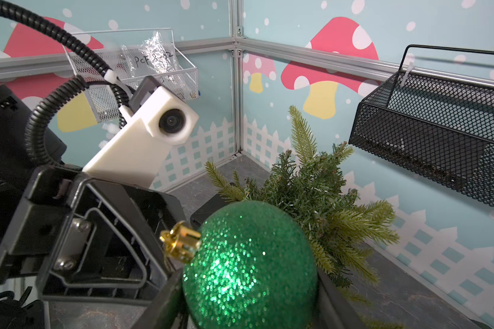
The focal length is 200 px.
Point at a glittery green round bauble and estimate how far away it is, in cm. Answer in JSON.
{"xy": [250, 275], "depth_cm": 7.0}
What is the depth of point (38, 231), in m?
0.122
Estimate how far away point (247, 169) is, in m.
0.842
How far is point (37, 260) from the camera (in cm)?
12.6
